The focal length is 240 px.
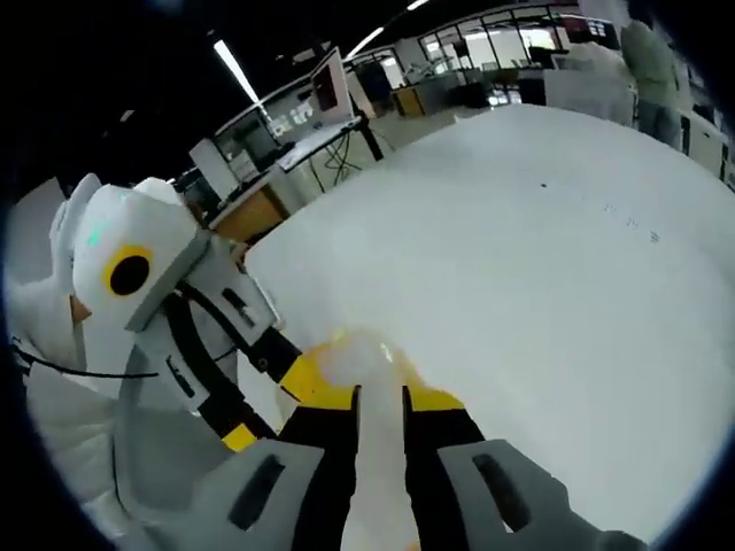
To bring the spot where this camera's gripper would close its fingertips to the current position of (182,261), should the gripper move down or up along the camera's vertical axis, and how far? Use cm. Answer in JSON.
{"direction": "up", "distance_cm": 6.4}

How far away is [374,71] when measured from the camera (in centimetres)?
418.1

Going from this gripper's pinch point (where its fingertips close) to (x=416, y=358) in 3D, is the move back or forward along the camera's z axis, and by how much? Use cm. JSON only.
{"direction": "forward", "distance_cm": 10.3}

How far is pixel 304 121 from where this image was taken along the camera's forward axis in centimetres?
408.3

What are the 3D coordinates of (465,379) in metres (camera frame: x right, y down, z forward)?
(0.080, 0.090, 0.195)

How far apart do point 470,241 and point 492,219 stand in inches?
2.16

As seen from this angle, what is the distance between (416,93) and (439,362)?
5.674 m

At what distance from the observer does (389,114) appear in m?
4.985

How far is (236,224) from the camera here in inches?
69.00

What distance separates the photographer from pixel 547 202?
290 millimetres

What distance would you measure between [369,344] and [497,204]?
28.0 cm

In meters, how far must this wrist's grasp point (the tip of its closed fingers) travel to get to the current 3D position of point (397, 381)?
0.105

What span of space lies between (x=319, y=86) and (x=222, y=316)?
91.2 cm

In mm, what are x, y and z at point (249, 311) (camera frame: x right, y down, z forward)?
(-67, 17, 116)

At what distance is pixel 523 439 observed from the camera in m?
0.136

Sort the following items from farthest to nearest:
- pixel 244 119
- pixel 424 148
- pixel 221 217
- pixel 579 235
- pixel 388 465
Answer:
pixel 244 119 > pixel 221 217 > pixel 424 148 > pixel 579 235 > pixel 388 465

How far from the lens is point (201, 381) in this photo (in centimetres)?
10.6

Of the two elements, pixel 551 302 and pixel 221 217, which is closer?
pixel 551 302

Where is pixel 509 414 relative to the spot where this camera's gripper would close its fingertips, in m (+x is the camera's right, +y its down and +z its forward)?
(0.098, 0.057, 0.028)

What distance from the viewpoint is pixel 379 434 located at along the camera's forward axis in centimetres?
19.1

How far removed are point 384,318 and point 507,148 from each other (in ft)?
1.614

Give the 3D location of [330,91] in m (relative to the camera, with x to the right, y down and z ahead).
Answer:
(-0.154, -0.625, 0.618)

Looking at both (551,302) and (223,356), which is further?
(223,356)

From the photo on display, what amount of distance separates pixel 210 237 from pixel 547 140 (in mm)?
675

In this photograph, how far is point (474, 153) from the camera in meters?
0.488

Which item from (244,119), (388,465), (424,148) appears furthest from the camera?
(244,119)

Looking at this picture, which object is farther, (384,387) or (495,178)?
(495,178)
